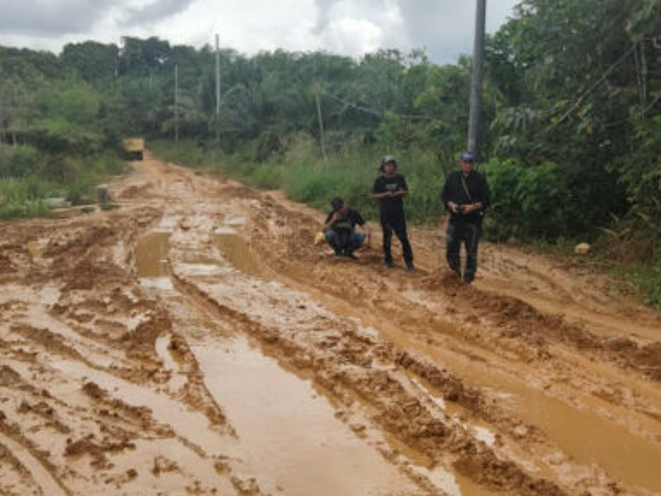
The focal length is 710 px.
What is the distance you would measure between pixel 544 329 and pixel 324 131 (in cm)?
2664

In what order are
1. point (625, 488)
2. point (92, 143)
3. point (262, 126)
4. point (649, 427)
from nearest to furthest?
1. point (625, 488)
2. point (649, 427)
3. point (92, 143)
4. point (262, 126)

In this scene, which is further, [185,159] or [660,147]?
[185,159]

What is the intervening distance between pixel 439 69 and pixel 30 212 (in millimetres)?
9927

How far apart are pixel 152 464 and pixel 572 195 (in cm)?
913

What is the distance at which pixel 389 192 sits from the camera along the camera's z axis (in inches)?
387

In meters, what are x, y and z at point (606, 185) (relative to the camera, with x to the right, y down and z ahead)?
(4.41, -1.00, 11.12)

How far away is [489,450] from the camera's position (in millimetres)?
4137

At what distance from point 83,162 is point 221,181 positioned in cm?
556

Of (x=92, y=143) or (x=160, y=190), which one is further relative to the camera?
(x=92, y=143)

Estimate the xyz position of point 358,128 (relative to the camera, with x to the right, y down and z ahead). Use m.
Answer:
(1.27, -5.28, 31.19)

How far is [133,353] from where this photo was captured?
6.07m

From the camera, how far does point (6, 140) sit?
27289 mm

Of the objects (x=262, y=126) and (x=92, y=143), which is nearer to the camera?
(x=92, y=143)

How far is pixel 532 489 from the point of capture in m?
3.66

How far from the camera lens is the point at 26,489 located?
3697 millimetres

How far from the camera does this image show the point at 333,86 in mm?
35777

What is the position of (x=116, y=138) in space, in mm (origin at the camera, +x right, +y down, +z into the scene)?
(-11693, -5994, 39262)

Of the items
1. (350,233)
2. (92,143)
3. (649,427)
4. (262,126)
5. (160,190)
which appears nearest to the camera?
(649,427)

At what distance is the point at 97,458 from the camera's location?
4058 mm

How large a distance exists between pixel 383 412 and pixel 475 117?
7.57m

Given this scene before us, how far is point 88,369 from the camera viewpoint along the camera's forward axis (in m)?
5.67

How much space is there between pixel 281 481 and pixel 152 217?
42.8 ft
